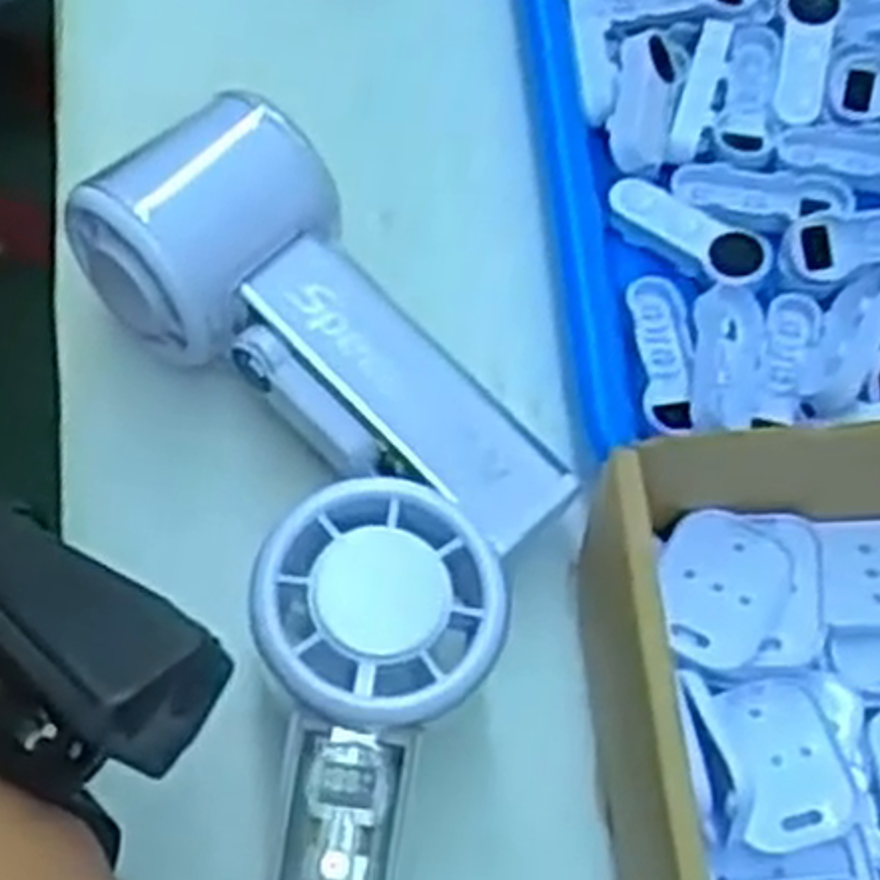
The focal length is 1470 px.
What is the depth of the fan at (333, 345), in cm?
40.0
